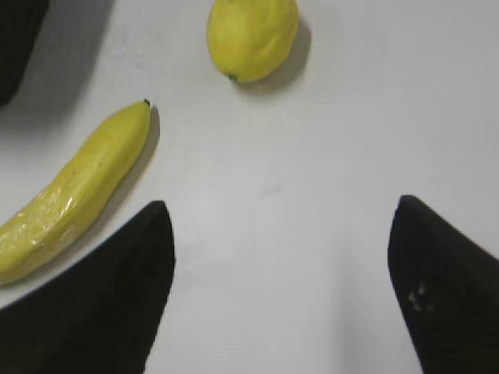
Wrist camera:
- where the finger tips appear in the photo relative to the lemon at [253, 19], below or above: below
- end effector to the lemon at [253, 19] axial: 16.8 centimetres
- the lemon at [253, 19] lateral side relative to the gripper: left
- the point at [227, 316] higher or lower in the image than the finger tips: lower
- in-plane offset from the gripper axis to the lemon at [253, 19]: left: 1.5 centimetres, up: 3.3 centimetres
